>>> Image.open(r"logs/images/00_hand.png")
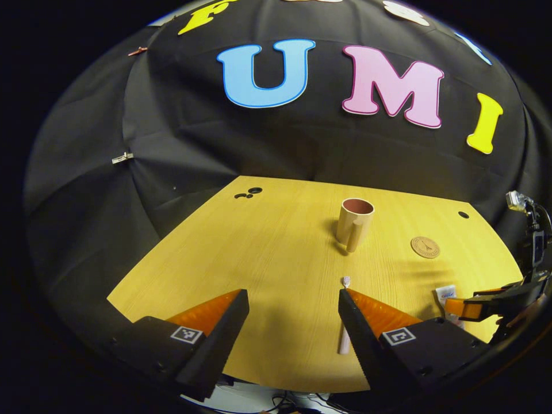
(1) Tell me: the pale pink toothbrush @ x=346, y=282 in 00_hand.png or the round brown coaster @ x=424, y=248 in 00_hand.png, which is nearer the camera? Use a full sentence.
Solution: Out of the pale pink toothbrush @ x=346, y=282 in 00_hand.png and the round brown coaster @ x=424, y=248 in 00_hand.png, closest to the camera is the pale pink toothbrush.
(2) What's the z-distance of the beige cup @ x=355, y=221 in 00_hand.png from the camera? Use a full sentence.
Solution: From where the picture was taken, the beige cup @ x=355, y=221 in 00_hand.png is about 0.317 m away.
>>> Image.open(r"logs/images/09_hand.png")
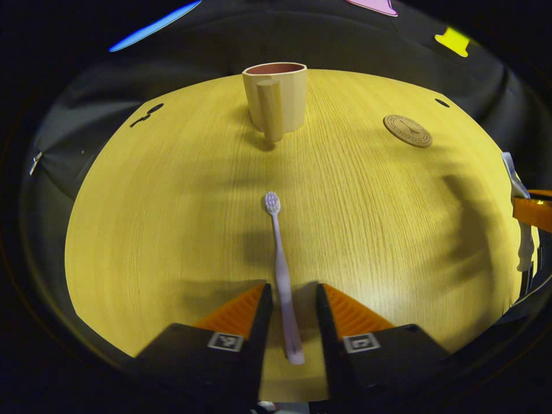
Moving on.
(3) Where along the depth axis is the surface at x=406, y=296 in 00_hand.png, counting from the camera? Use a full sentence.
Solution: The depth at the surface at x=406, y=296 in 00_hand.png is 0.234 m.
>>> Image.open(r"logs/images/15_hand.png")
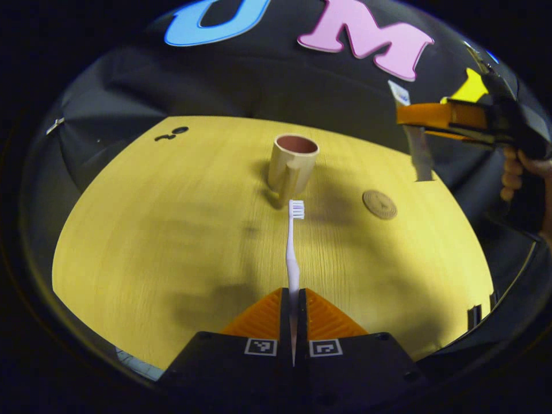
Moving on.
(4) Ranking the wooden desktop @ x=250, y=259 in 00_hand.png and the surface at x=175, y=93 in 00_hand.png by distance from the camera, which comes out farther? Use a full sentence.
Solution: Of the wooden desktop @ x=250, y=259 in 00_hand.png and the surface at x=175, y=93 in 00_hand.png, the more distant from the viewpoint is the surface at x=175, y=93 in 00_hand.png.
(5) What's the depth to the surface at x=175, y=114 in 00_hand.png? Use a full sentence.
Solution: The z-distance from the camera to the surface at x=175, y=114 in 00_hand.png is 0.540 m.
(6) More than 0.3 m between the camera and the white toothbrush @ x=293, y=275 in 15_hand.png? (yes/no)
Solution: No.
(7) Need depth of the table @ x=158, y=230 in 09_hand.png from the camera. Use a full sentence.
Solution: The estimated depth of the table @ x=158, y=230 in 09_hand.png from the camera is 0.172 m.
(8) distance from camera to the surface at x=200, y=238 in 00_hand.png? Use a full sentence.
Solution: The surface at x=200, y=238 in 00_hand.png lies at roughly 0.418 m from the camera.
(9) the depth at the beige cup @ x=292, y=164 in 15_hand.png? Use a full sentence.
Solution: The estimated depth of the beige cup @ x=292, y=164 in 15_hand.png from the camera is 0.237 m.
